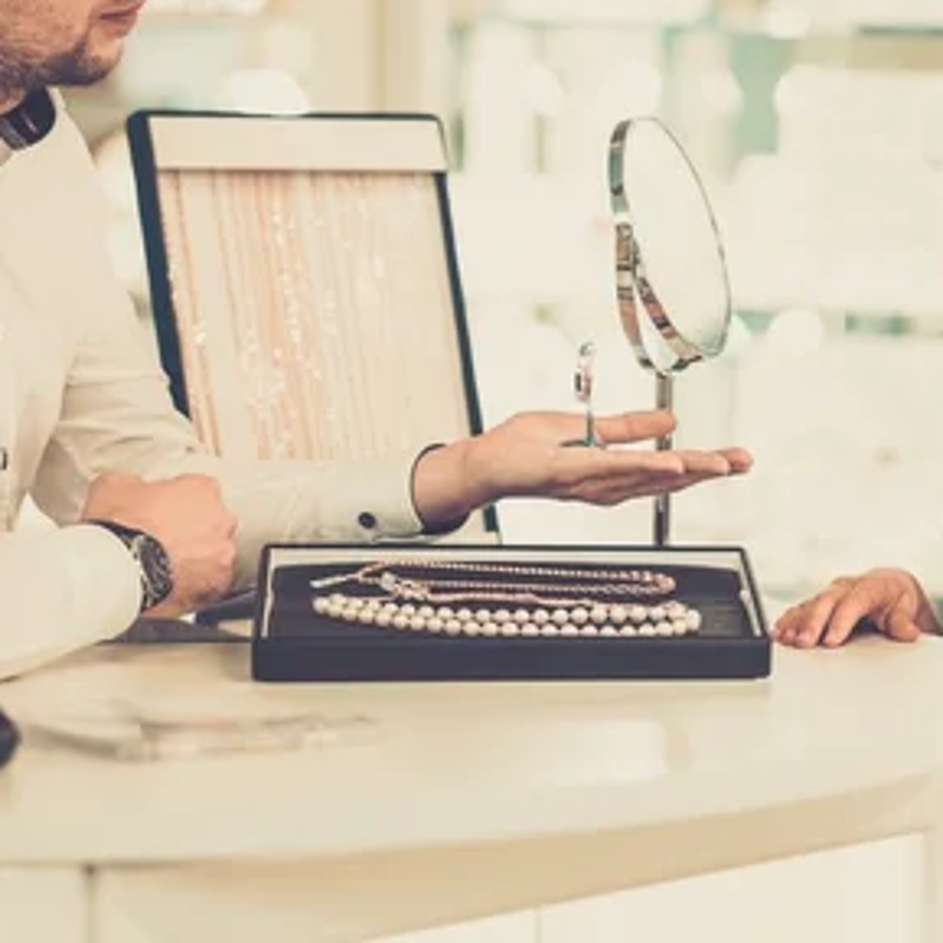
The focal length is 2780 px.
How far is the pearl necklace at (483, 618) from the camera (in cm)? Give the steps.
Endpoints: (317, 614), (701, 623)
Real span ≈ 28.5 cm
Span in pixels = √((701 - 317)² + (623 - 614)²) = 384 px
Depth = focal length × real span / span in pixels = 2780 × 28.5 / 384 = 206.3 cm
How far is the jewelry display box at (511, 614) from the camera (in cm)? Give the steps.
Endpoints: (253, 617), (766, 617)
Real span ≈ 38.0 cm
Span in pixels = 766 - 253 = 513 px
Depth = focal length × real span / span in pixels = 2780 × 38.0 / 513 = 205.9 cm
